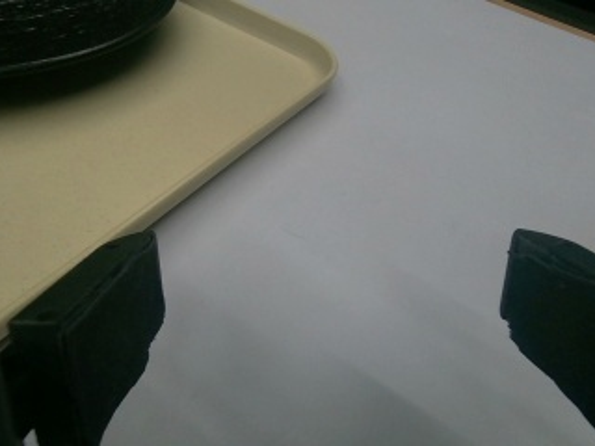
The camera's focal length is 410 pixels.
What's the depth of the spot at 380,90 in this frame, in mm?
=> 252
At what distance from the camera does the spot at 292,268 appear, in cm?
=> 15.8
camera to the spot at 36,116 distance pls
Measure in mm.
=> 184
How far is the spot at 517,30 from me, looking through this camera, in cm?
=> 34.6
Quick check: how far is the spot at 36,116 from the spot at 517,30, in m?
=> 0.369
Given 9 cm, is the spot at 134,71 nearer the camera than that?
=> no
